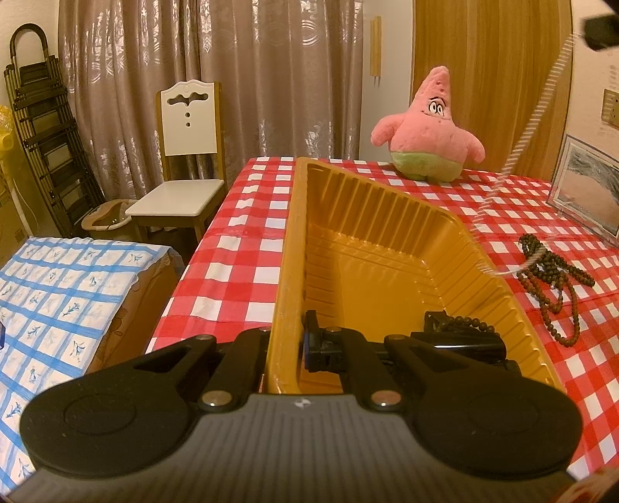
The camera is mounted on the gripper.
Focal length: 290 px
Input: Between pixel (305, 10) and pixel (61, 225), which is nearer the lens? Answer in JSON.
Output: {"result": "pixel (305, 10)"}
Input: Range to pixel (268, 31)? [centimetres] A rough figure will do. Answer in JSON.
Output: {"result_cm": 111}
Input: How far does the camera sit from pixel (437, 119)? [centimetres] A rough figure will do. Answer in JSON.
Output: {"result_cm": 46}
